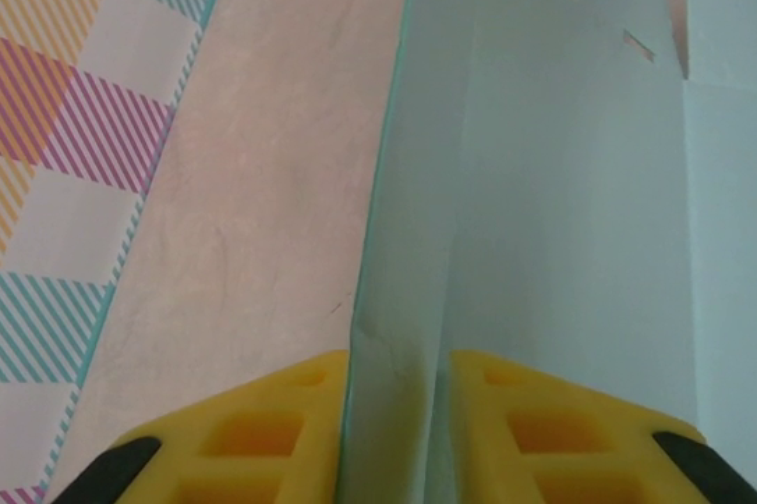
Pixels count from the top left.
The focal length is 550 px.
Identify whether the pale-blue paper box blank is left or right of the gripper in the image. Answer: Right, no doubt.
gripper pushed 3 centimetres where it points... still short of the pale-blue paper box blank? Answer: yes
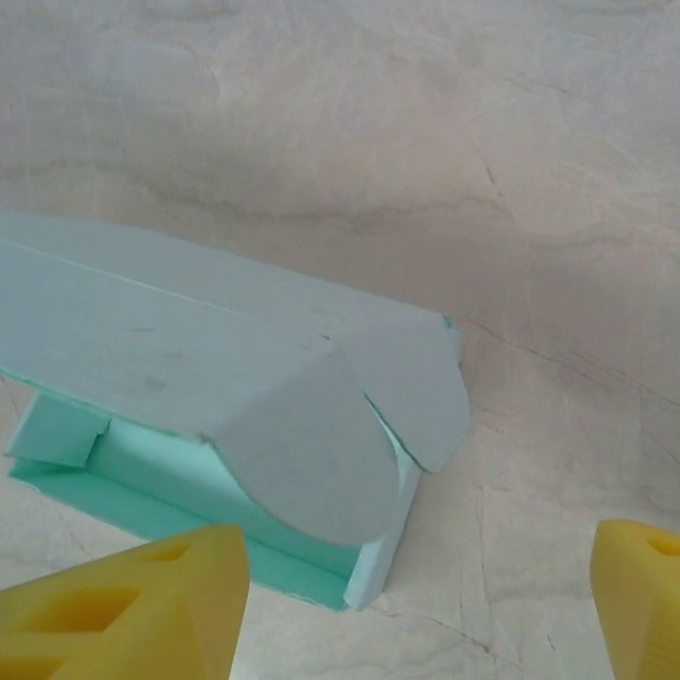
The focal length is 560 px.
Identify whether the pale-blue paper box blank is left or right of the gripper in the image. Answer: Left, no doubt.
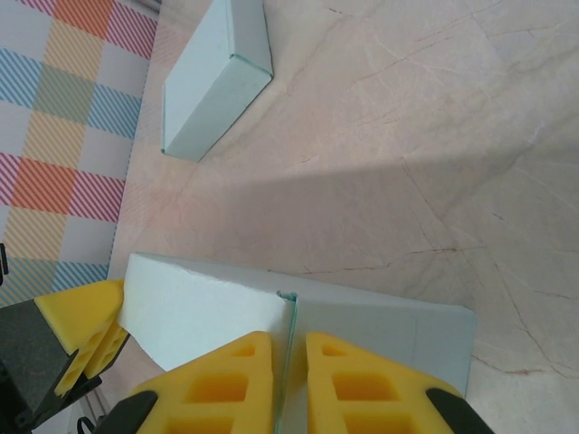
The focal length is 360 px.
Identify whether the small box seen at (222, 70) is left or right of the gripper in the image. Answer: Left, no doubt.
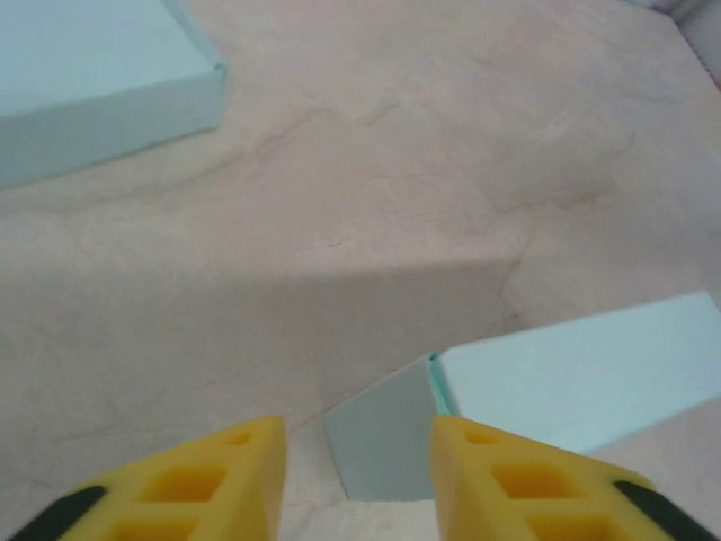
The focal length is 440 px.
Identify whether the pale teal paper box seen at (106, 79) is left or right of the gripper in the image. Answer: Left, no doubt.
